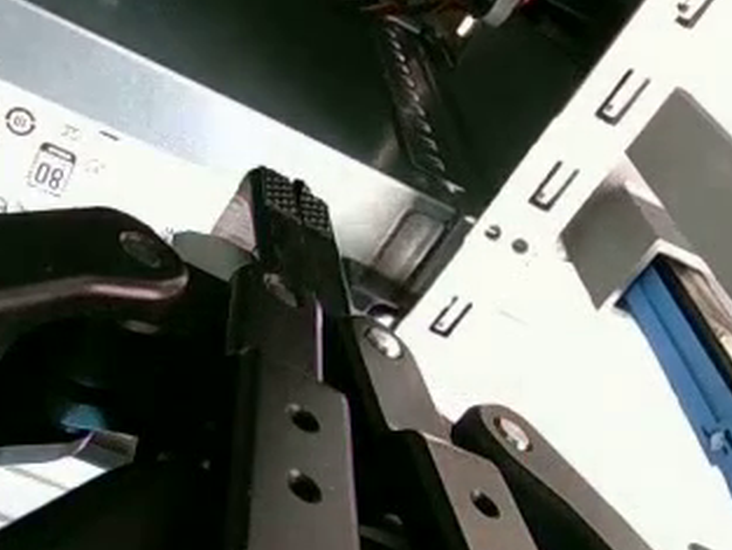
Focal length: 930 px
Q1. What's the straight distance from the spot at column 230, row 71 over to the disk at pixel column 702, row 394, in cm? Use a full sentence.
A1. A straight line from the spot at column 230, row 71 to the disk at pixel column 702, row 394 would be 20.0 centimetres long.

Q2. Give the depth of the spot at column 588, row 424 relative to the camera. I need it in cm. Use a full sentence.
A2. The camera depth at the spot at column 588, row 424 is 47.3 centimetres.

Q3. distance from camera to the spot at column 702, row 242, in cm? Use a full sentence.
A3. The distance between the lens and the spot at column 702, row 242 is 31.4 centimetres.

